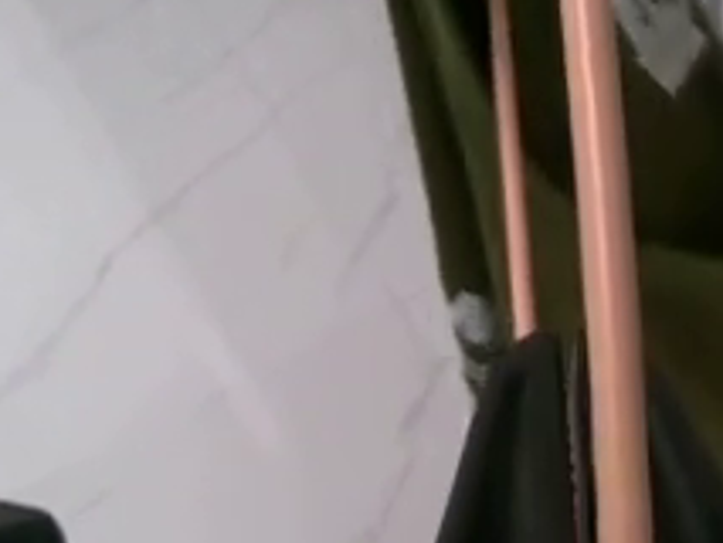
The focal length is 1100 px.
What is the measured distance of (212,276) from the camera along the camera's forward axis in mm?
1869

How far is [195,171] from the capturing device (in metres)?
2.09

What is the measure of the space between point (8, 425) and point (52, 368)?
0.387 feet

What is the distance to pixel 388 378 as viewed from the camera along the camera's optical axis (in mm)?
1598

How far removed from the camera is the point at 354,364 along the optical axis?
1.64m

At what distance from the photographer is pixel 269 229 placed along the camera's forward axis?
6.274 feet

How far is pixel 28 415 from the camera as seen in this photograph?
5.781 ft

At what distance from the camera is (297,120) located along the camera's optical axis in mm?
2102

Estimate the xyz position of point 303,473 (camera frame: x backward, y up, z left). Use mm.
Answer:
(-1526, -283, 77)

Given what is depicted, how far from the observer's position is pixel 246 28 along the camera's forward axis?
2382mm

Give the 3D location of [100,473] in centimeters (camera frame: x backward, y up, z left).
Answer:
(-163.6, -30.0, 38.1)

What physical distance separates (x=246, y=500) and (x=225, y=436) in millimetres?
125

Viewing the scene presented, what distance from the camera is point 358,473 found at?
1.50 meters

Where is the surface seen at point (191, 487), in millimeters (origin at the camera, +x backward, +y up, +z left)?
(-1564, -308, 237)
